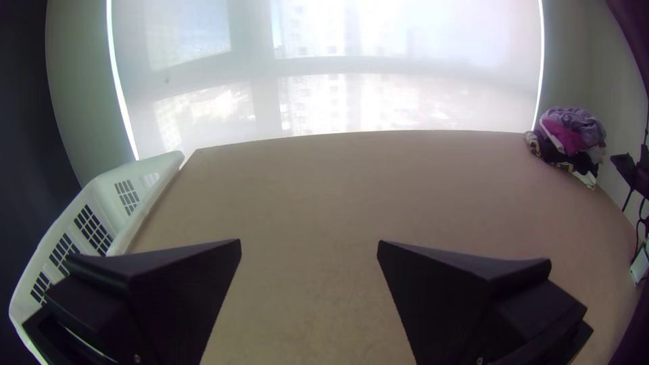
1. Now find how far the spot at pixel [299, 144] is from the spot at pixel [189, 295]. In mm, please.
Around 474mm, point to point.
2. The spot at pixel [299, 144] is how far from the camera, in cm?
51.9cm, roughly.
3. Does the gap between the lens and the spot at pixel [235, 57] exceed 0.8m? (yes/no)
no
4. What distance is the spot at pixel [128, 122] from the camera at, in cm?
The spot at pixel [128, 122] sits about 68.6cm away.
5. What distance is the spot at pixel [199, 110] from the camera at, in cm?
The spot at pixel [199, 110] sits about 70.0cm away.
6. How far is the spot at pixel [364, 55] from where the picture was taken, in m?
Roughly 0.634m from the viewpoint.
